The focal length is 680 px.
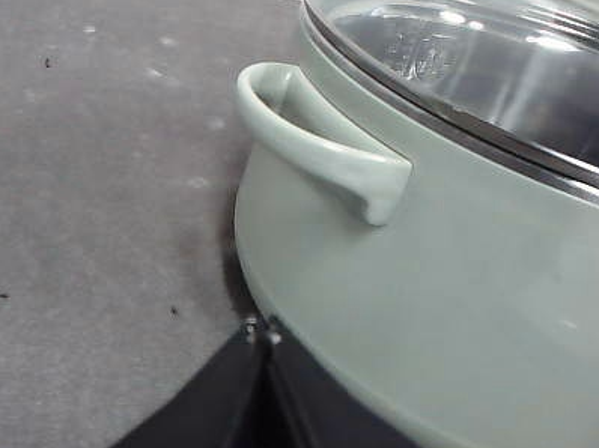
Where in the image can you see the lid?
(522, 65)

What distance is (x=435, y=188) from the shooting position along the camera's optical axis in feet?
0.695

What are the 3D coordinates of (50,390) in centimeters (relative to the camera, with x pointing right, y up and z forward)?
(-9.4, -6.3, 25.5)

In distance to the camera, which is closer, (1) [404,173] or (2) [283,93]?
(1) [404,173]

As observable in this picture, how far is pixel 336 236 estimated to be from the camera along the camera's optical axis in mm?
243

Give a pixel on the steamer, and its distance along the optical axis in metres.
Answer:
[477, 320], 0.223 metres

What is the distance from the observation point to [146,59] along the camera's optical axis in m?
0.526

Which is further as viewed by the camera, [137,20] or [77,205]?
[137,20]

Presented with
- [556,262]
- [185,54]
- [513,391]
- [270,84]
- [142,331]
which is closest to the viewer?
[556,262]

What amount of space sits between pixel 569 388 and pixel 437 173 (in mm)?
82

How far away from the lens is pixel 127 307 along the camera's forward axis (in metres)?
0.301

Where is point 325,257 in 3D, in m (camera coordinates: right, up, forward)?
(0.010, -0.012, 0.250)

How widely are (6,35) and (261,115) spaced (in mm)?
362

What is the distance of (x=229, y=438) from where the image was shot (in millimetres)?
90

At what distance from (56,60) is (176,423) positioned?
447 mm

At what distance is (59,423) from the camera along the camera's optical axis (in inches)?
9.67

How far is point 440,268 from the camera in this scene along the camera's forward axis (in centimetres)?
22.1

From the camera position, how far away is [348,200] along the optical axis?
0.761ft

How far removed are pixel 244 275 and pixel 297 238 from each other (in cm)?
5.9
